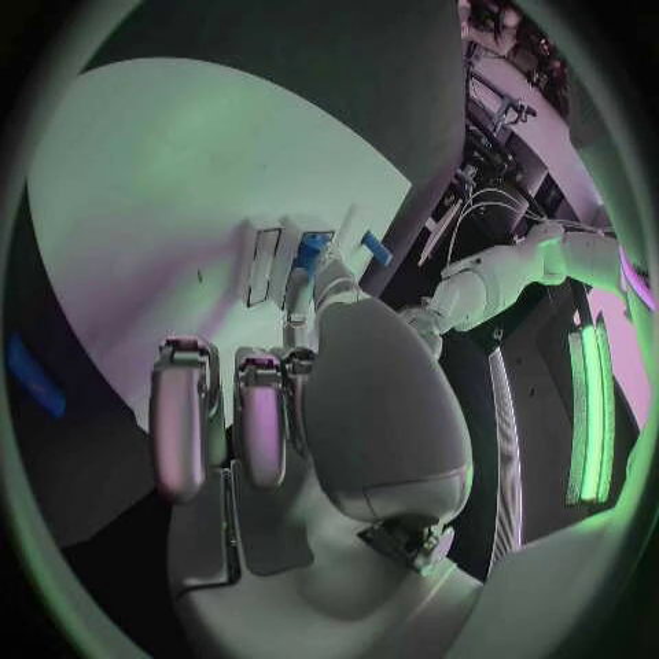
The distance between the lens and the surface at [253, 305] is 5.6 inches.
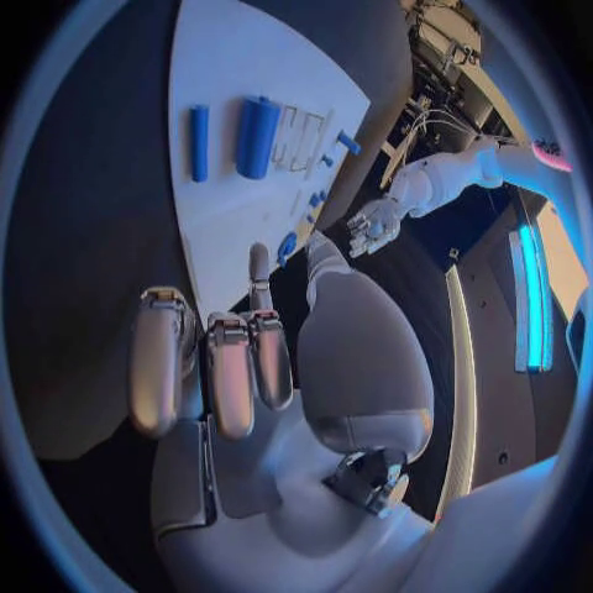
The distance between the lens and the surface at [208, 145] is 4.3 inches.
